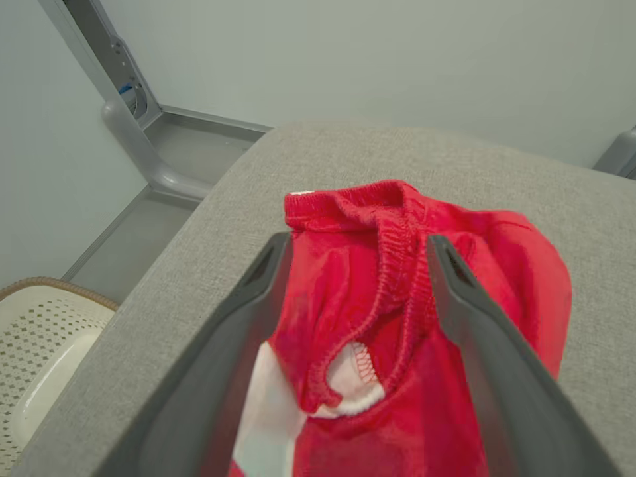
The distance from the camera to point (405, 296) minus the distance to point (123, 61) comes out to -60.9 cm.
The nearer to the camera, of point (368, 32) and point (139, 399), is point (139, 399).
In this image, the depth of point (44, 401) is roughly 57.1 cm.
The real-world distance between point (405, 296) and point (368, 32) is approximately 50.7 cm.
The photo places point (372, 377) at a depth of 12.4 cm.
